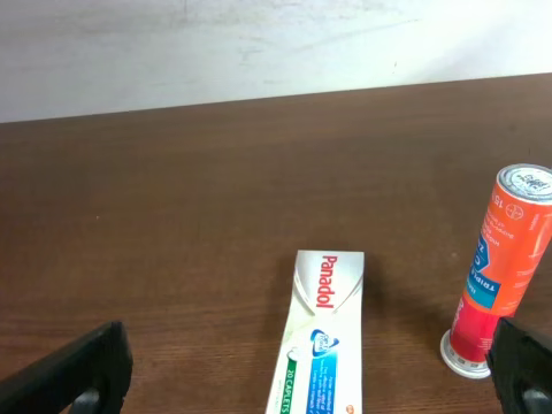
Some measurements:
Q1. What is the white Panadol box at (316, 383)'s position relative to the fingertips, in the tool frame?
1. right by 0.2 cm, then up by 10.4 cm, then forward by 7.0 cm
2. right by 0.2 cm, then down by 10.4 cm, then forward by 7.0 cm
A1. 2

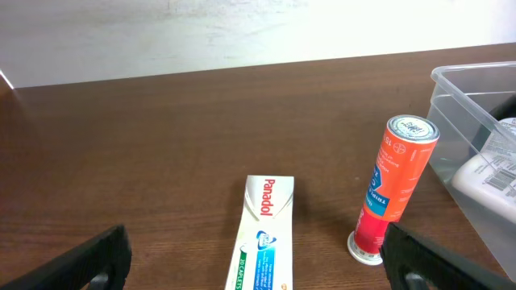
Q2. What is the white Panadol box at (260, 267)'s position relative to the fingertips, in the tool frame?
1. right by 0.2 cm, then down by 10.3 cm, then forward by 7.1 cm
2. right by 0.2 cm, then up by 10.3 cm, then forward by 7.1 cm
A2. 1

